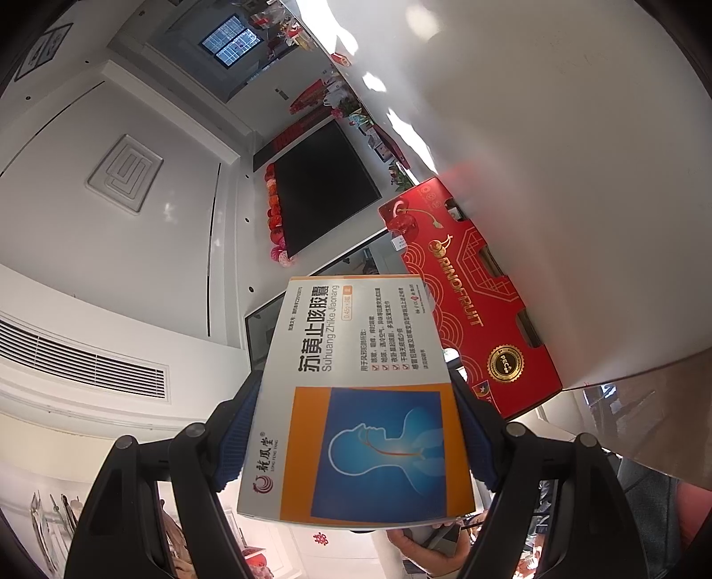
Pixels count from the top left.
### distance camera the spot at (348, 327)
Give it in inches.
About 5.0 inches from the camera.

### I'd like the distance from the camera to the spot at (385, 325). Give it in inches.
Approximately 5.0 inches.

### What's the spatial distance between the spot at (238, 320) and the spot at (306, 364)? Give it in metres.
That's roughly 2.573 metres.

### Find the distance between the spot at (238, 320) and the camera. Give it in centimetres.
The spot at (238, 320) sits about 243.5 centimetres away.

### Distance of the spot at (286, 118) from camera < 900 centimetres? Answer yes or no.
yes

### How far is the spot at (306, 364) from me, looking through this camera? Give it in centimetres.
Roughly 11.0 centimetres from the viewpoint.

